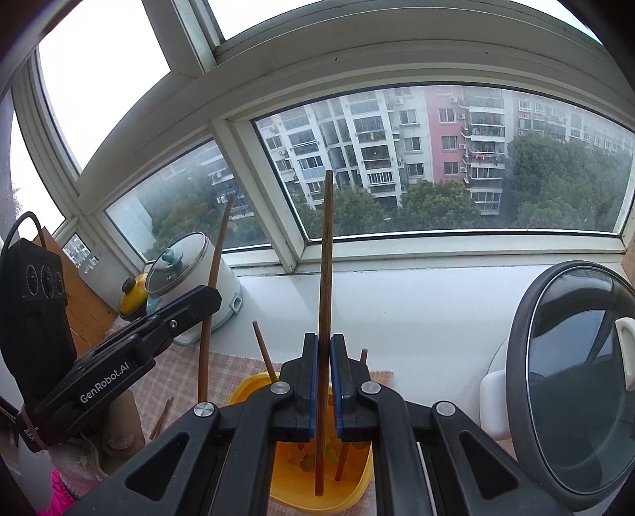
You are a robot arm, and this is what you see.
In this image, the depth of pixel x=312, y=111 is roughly 0.311 m.
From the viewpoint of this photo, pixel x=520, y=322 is 0.162 m away.
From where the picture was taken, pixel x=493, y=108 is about 0.227 m away.
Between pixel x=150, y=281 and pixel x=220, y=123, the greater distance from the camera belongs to pixel x=150, y=281.
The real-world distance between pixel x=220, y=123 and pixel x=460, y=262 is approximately 0.472 m.
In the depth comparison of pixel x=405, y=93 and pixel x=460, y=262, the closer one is pixel x=405, y=93.
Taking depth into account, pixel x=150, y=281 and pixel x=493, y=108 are 0.673 m apart.
